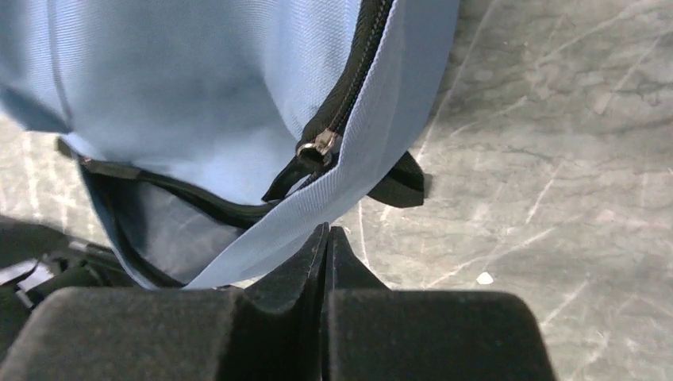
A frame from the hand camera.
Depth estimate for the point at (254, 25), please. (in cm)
The camera is 17.9 centimetres from the point at (254, 25).
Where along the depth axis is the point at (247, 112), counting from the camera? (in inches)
Depth: 9.0 inches.
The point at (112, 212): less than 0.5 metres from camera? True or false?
true
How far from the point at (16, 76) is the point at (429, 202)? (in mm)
Close to 272 millimetres.
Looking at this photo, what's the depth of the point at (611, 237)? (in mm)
I'd estimate 196 millimetres.
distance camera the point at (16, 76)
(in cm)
20.9 centimetres from the camera.
